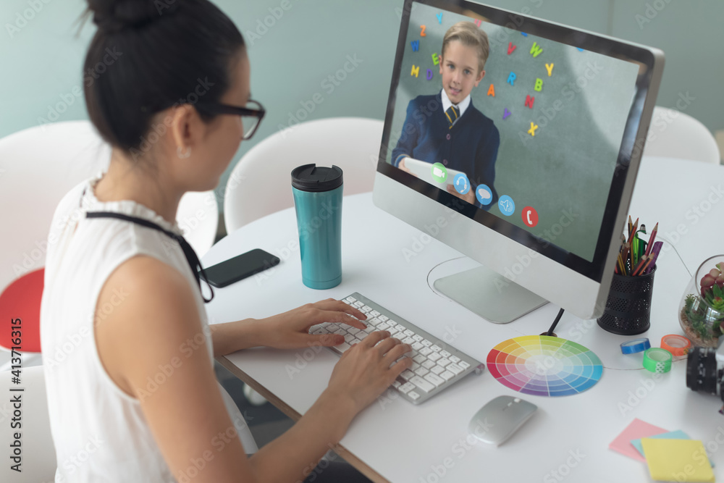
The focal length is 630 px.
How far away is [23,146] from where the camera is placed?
1.84m

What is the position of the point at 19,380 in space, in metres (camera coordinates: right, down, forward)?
(-0.60, 0.24, 1.11)

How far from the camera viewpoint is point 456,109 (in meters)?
1.14

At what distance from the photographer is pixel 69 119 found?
255 centimetres

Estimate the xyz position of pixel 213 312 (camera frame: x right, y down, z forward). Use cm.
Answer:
(-29, 14, 122)

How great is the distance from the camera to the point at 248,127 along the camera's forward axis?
0.90 m

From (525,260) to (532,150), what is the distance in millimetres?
186

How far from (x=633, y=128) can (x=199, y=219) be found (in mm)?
1236

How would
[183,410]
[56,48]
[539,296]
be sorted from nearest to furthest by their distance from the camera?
1. [183,410]
2. [539,296]
3. [56,48]

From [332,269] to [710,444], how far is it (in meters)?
0.71

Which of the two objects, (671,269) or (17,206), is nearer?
(671,269)

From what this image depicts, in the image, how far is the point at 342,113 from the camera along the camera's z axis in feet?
9.62

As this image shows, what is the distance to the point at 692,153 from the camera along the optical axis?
1973 mm

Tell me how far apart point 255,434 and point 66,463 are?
1.12m

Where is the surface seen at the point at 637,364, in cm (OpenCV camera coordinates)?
(44, 20, 101)

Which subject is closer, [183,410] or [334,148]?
[183,410]

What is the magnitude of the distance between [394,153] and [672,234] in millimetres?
656

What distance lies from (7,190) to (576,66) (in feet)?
5.24

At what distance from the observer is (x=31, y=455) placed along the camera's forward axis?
3.58ft

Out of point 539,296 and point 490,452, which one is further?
point 539,296

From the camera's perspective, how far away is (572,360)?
3.38 ft

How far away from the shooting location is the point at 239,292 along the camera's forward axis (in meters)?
1.28

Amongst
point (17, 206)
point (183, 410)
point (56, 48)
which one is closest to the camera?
point (183, 410)
